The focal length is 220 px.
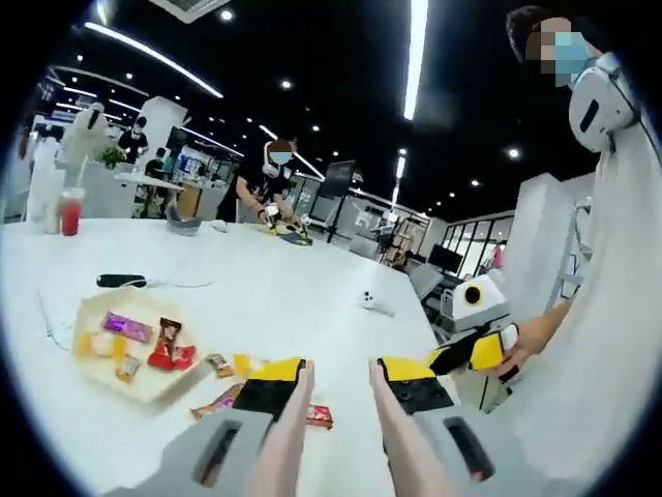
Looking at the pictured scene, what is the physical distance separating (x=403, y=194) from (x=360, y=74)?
424.1cm

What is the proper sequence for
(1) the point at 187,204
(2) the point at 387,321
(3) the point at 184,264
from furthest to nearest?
(1) the point at 187,204
(2) the point at 387,321
(3) the point at 184,264

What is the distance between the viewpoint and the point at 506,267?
2.162 m

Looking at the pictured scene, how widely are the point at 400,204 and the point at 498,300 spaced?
6435 mm

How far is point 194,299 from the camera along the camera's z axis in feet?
1.204

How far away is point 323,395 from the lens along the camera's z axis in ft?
0.887

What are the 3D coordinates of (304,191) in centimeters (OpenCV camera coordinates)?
(-105.0, -208.1, 666.8)

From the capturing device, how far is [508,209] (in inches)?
142.74

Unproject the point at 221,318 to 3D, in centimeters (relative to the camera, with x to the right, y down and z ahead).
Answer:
(-21.5, 11.5, 35.4)

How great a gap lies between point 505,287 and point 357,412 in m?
0.267

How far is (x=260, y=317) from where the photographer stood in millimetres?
415

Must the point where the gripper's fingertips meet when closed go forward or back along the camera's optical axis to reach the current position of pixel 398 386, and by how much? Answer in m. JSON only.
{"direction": "back", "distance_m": 0.054}

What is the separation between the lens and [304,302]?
0.569 meters

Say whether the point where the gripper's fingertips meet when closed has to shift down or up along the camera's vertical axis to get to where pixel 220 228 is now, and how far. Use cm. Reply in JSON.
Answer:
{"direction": "up", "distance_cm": 19.0}

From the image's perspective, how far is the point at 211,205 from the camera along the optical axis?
159.11 inches

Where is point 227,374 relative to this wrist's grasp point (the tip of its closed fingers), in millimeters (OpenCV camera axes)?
(-145, 106, 109)

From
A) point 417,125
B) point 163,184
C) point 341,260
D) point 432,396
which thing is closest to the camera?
point 432,396

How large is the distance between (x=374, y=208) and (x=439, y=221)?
2004 millimetres

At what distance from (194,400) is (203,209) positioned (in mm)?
4736

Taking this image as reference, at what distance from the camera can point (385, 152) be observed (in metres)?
4.369

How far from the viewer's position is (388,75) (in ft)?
6.535

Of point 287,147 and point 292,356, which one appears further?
point 287,147

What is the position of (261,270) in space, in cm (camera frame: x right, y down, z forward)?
(-24.8, 4.6, 67.7)

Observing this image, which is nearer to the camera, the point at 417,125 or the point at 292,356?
the point at 292,356

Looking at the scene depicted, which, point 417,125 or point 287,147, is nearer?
point 287,147

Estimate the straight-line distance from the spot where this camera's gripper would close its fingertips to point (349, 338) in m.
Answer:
0.368

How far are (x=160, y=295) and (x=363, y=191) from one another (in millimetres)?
6423
